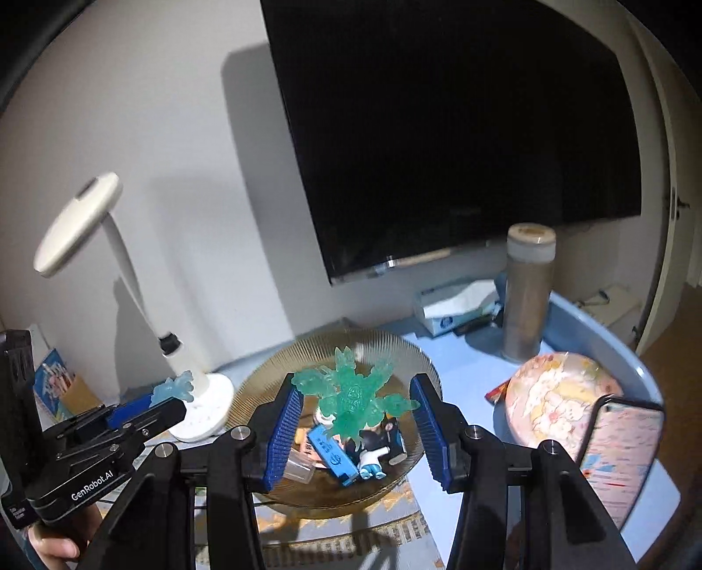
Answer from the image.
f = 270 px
[request] closer to camera: pixel <553, 233> or pixel <547, 198>?
[reply] pixel <553, 233>
[request] Checking: how far is pixel <245, 418> from my camera right now (cm)?
[reply] approx. 32.6 cm
[request] Camera-to-pixel <309, 283> range (cm)?
[reply] approx. 46.2 cm
[request] How far from the camera would you say pixel <186, 360> is (cm)?
[reply] approx. 40.2 cm
[request] Is the gap between the camera and pixel <427, 323> smaller than 60 cm?
[reply] yes
[request] What is the Euclidean distance between pixel <309, 283> and pixel <427, 323> (cm)?
[reply] approx. 21.8 cm
[request] Is pixel <488, 281> at less than 71 cm from the camera?
[reply] yes
